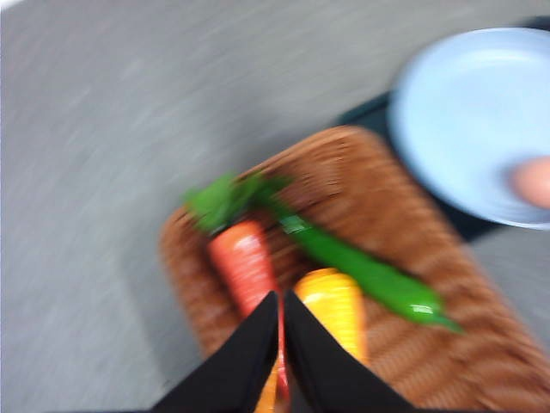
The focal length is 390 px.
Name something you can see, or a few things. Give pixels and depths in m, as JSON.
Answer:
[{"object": "long green pepper", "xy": [369, 275], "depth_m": 0.306}, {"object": "plate", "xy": [473, 113], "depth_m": 0.382}, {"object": "basket", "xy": [387, 336], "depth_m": 0.316}]

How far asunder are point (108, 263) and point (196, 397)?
1.140ft

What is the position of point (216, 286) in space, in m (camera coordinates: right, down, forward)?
(-0.057, 0.066, 0.320)

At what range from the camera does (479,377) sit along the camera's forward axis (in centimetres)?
29.2

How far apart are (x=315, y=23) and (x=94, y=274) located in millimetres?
360

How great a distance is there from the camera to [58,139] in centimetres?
43.9

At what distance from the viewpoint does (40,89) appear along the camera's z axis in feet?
1.538

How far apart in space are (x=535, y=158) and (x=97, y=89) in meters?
0.468

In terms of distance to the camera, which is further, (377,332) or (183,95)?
(183,95)

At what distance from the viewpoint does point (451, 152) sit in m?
0.369

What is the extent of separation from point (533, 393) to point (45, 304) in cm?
41.0

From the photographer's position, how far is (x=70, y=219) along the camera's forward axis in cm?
40.2

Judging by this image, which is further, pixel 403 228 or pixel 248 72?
pixel 248 72

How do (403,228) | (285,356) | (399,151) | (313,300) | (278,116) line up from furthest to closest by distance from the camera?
(278,116)
(399,151)
(403,228)
(313,300)
(285,356)

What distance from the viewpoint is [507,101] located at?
38.2 cm

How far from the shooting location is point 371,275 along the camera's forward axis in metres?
0.305

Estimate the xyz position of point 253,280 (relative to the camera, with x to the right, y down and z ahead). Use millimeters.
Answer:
(-25, 57, 298)

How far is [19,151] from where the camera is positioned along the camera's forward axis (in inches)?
17.33
